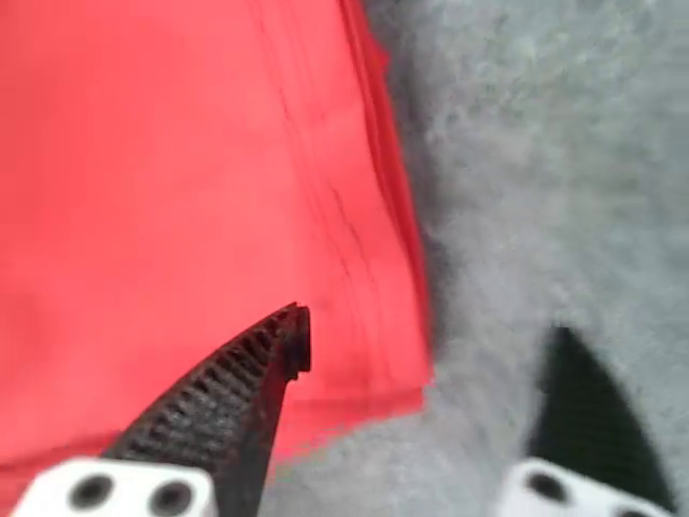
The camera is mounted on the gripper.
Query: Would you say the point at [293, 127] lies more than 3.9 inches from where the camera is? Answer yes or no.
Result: Yes
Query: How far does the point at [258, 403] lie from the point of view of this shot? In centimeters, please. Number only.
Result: 10
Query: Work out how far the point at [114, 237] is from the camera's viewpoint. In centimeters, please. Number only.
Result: 16
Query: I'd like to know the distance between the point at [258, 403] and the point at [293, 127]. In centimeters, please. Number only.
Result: 7
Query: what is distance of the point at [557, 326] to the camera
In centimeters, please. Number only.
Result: 15
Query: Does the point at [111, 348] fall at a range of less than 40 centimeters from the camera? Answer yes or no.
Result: Yes
